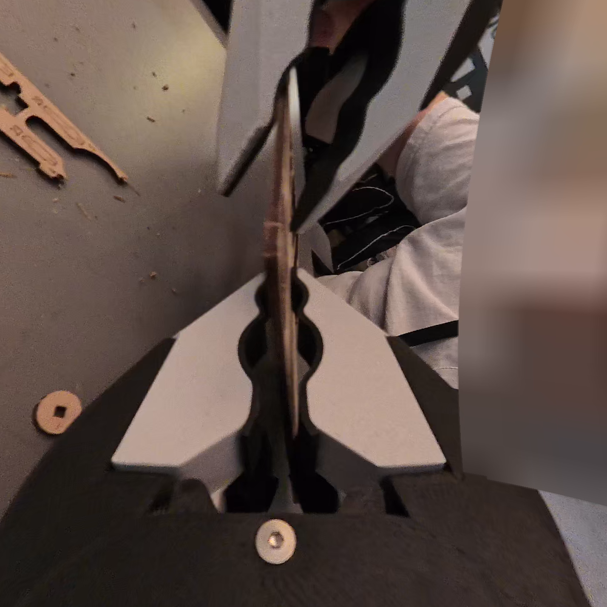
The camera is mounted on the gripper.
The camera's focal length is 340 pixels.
1. Can you tell me which is farther away, the surface at (424, 201) or the surface at (445, 35)?
The surface at (424, 201).
2. Can you tell me which is farther away, the surface at (431, 515) or the surface at (452, 235)?
The surface at (452, 235).
3. Can you tell me which is farther away, the surface at (134, 349) or the surface at (104, 48)?
The surface at (104, 48).
4. What's the camera's distance to the surface at (372, 296)? Roughly is fine.
40 cm.
